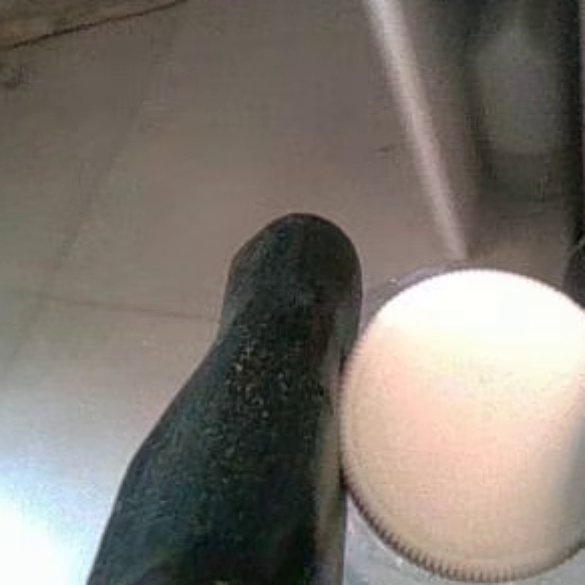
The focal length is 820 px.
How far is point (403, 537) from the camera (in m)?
0.07
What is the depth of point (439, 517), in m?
0.07
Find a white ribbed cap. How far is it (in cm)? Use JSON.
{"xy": [487, 413], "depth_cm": 7.4}
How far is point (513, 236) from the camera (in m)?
0.88
